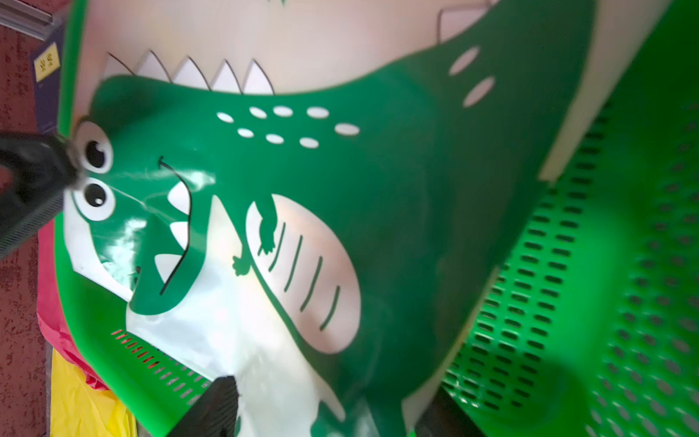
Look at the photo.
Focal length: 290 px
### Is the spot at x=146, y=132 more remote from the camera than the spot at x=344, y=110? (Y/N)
Y

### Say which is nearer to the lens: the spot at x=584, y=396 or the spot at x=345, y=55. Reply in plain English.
Pretty sure it's the spot at x=345, y=55.

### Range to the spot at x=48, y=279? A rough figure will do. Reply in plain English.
343 millimeters, roughly.

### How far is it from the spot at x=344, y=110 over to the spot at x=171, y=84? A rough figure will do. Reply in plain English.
Around 83 millimeters, point to point.

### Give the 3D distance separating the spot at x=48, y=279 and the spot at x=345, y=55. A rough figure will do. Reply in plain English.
They're about 486 millimeters apart.

